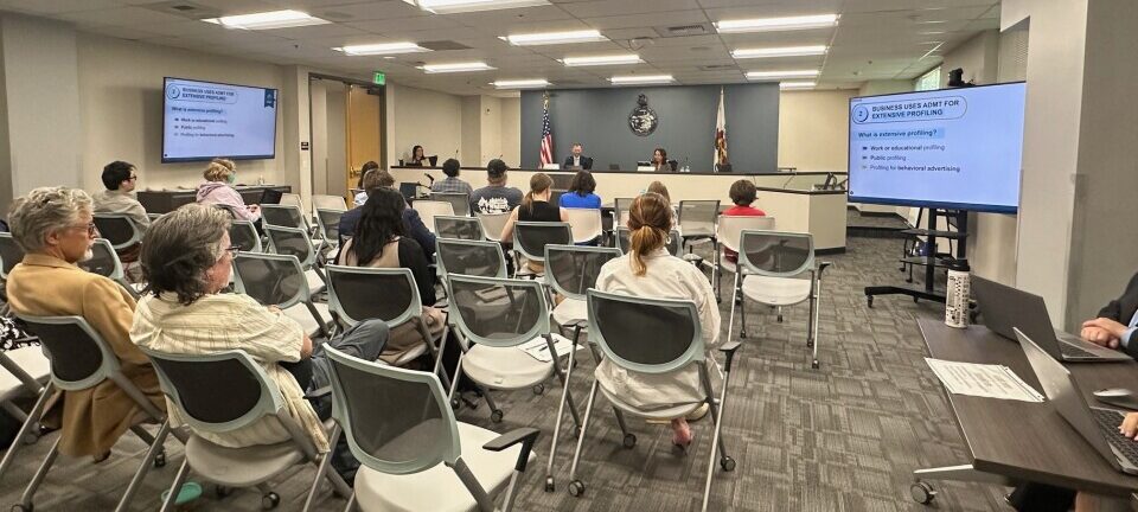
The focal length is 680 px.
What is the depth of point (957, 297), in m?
2.400
